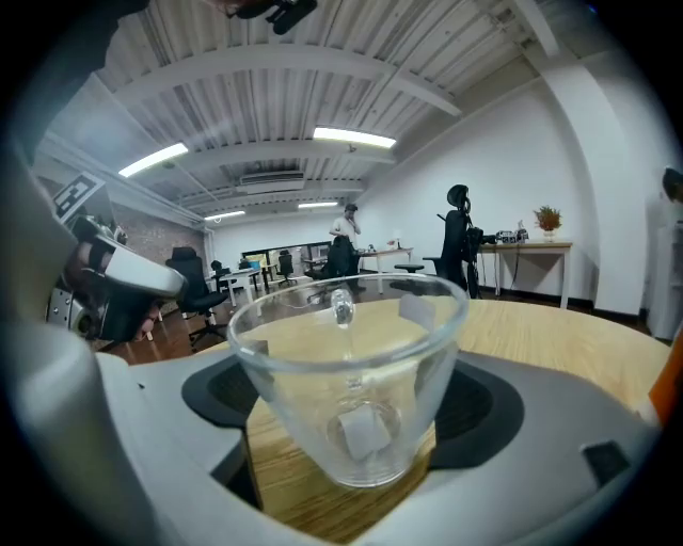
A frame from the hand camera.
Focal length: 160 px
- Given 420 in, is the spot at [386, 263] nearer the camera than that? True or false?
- true
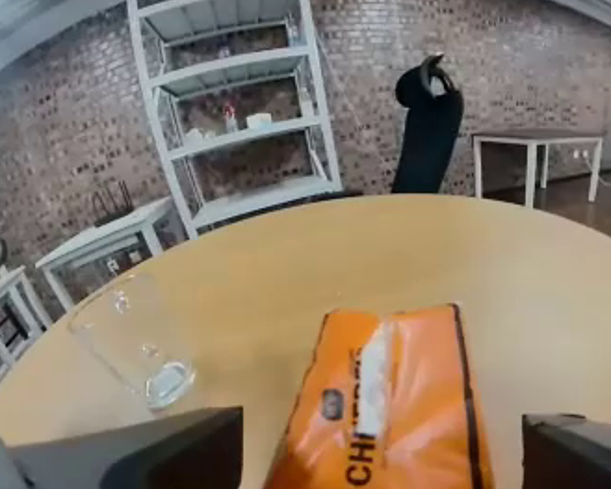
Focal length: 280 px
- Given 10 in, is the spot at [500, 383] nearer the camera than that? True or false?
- true
